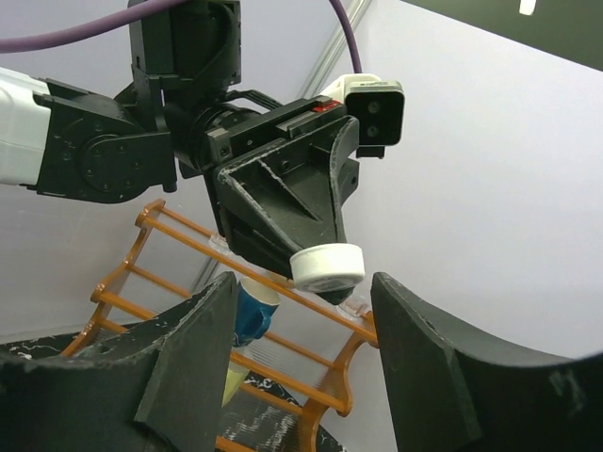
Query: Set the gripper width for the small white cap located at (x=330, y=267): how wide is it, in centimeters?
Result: It measures about 2.9 centimeters.
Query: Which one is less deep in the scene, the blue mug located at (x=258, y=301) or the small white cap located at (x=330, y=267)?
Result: The nearer one is the small white cap.
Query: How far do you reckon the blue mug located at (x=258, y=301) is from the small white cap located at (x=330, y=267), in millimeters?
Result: It's about 503 millimeters.
